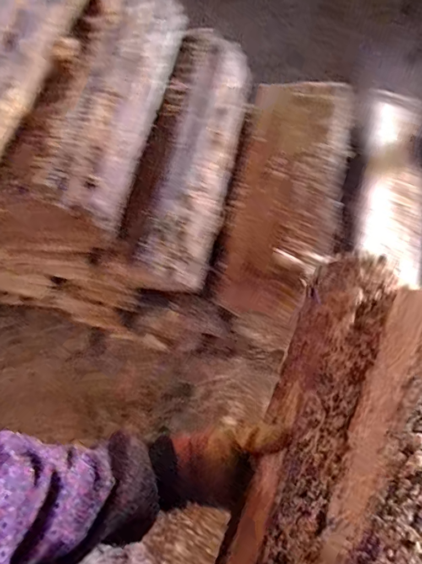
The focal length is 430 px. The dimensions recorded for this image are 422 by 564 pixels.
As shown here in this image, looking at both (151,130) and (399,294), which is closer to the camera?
(399,294)

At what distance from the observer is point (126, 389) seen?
55.76 inches

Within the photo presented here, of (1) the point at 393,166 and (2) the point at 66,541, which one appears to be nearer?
(2) the point at 66,541

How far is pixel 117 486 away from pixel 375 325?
0.932 feet

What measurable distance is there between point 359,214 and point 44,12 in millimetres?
632

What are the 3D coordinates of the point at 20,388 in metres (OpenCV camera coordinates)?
(-0.631, 0.352, 1.414)

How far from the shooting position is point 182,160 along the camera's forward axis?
80.1 centimetres

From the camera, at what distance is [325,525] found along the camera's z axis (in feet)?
1.16

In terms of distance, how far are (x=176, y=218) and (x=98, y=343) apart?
31.37 inches

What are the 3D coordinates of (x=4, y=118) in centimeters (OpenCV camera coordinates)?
(-31.0, -24.6, 64.1)

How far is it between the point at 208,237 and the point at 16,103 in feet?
1.23

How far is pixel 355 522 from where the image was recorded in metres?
0.34

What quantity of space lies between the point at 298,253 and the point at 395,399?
39.9 centimetres

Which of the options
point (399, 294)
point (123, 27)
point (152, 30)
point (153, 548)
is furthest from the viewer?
point (152, 30)

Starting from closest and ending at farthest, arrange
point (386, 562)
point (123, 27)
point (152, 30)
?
1. point (386, 562)
2. point (123, 27)
3. point (152, 30)

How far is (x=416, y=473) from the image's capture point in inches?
12.98

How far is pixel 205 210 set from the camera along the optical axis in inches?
30.76

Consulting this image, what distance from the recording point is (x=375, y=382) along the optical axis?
1.271 feet

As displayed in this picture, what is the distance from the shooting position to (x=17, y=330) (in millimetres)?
1414

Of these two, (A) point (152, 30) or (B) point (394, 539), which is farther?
(A) point (152, 30)

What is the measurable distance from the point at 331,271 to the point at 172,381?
1.00 meters

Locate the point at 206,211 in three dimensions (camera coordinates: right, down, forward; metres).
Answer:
(-0.008, -0.130, 0.784)

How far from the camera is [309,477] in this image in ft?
1.23
